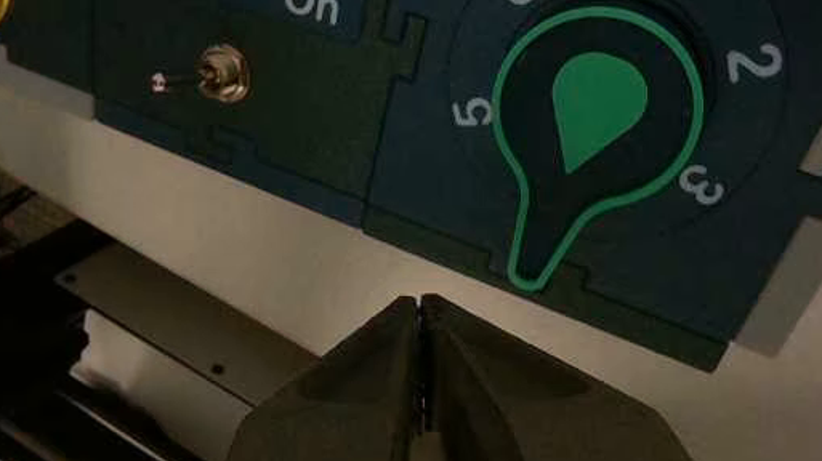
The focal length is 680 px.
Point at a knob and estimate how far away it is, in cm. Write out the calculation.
Pixel: (598, 112)
Endpoints: (502, 152), (703, 130)
Size in the image = √((703 − 502)² + (152 − 130)²) = 202 px
Actual size ≈ 3.9 cm
Depth = focal length × actual size ÷ size in the image = 680 × 3.9 ÷ 202 = 13.1 cm
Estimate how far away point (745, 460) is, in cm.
26.7
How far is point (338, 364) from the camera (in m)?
0.101
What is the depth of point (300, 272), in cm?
32.4
